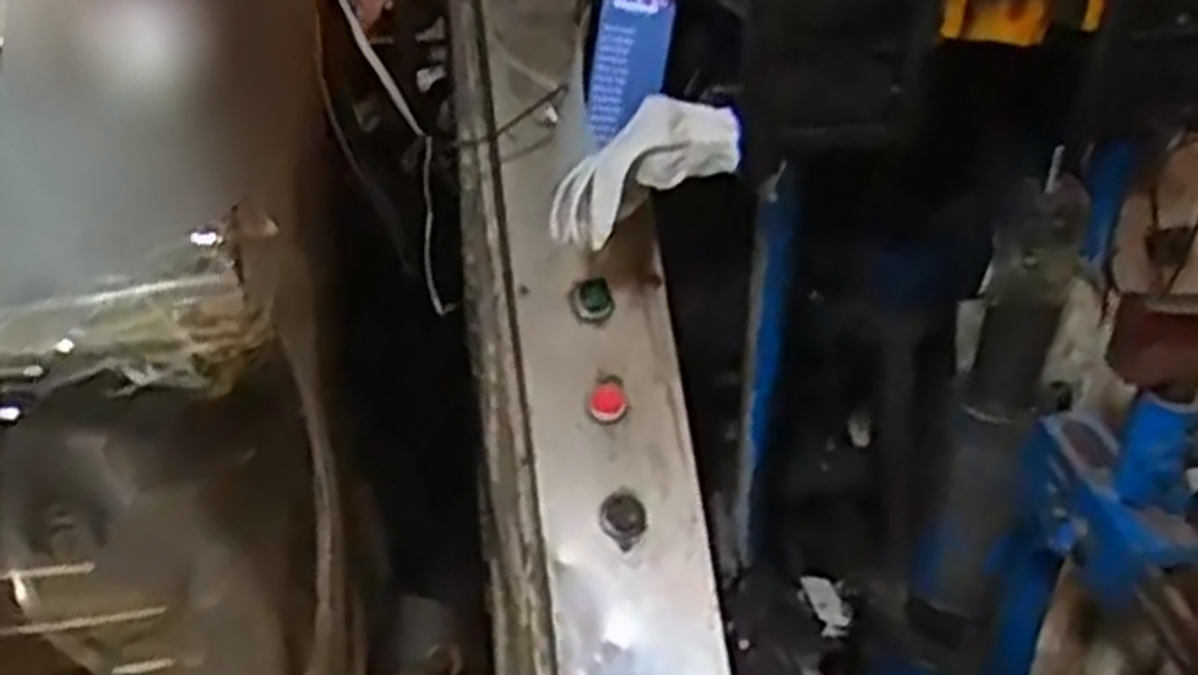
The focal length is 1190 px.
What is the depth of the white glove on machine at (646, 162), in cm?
81.7
